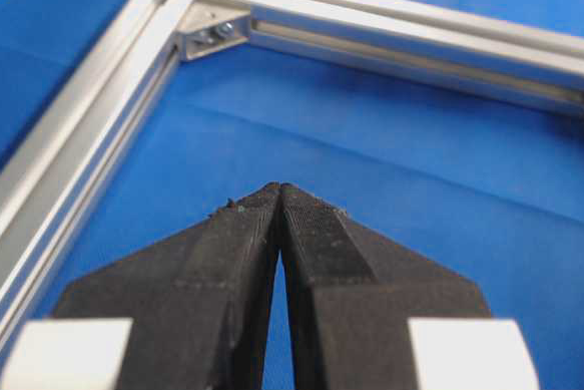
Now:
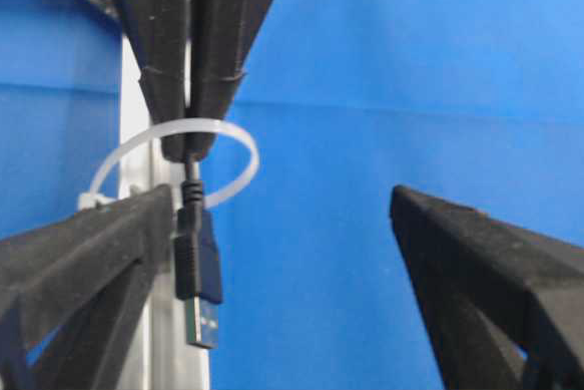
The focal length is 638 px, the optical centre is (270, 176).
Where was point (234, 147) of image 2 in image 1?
out of view
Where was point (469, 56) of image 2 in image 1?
out of view
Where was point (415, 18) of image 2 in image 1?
out of view
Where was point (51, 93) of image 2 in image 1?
[576, 227]
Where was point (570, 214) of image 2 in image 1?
out of view
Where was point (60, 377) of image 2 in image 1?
on the gripper
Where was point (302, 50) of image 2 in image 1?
out of view
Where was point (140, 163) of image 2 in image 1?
out of view
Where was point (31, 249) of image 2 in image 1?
on the gripper
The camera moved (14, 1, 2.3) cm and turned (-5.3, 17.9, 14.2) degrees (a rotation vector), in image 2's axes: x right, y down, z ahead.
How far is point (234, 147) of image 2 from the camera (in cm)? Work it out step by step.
In image 1: out of view, so can't triangulate
Estimated depth ≈ 28.6 cm
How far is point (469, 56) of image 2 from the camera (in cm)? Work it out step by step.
In image 1: out of view, so can't triangulate
Estimated depth ≈ 34.6 cm
